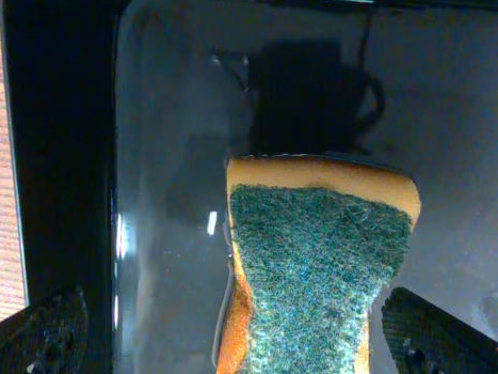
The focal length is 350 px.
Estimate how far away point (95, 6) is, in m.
0.103
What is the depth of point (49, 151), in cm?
9.9
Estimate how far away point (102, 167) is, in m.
0.123
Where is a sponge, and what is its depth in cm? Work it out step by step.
Pixel: (323, 213)
Edge pixels: (233, 263), (397, 272)
Size in the image = √((397 - 233)² + (272 - 263)²) = 164 px
Actual size ≈ 4.5 cm
Depth = focal length × actual size / size in the image = 350 × 4.5 / 164 = 9.6 cm
